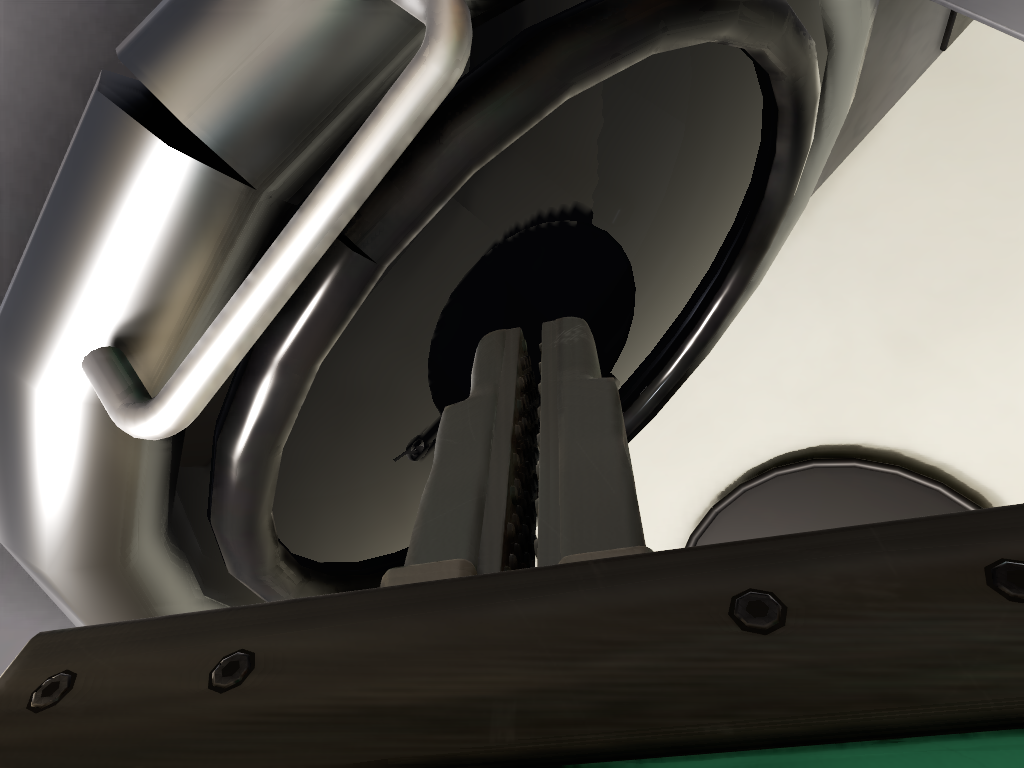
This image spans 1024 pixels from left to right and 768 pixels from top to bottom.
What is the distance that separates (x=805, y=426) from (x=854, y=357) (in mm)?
89

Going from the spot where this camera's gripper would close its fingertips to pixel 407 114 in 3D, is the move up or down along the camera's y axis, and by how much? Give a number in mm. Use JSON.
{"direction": "up", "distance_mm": 51}

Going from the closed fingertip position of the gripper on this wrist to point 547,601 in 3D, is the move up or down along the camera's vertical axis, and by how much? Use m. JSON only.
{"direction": "down", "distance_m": 0.026}

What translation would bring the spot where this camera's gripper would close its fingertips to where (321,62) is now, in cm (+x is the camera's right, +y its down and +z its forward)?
(-5.2, -7.1, 0.3)

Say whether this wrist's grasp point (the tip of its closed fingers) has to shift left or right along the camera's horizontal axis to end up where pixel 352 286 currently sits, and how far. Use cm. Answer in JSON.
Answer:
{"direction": "left", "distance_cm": 5.6}

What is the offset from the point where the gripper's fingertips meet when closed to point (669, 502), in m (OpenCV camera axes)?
(0.173, 0.141, 0.589)

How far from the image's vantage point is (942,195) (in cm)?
68.1

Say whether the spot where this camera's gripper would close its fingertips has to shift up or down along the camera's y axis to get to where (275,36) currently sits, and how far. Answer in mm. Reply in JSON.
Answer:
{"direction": "up", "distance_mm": 74}

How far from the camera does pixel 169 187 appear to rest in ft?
0.506

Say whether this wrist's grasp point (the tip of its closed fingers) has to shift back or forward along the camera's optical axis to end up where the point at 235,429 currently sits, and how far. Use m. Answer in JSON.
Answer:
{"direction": "forward", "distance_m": 0.069}

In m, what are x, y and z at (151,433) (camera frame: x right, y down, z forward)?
(-0.085, 0.012, 0.153)

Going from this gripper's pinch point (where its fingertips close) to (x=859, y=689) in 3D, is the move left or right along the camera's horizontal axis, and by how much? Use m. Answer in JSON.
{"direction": "right", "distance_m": 0.019}

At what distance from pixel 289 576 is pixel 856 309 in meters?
0.636

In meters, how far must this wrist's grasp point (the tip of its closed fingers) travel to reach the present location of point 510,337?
0.012

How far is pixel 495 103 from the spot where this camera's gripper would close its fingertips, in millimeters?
90

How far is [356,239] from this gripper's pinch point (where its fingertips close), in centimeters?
7.8

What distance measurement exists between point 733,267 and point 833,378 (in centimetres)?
30.0

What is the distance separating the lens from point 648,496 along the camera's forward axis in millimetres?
753

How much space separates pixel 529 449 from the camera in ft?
0.404

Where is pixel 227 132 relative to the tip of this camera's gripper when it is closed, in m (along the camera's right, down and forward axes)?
(-0.074, -0.054, 0.001)
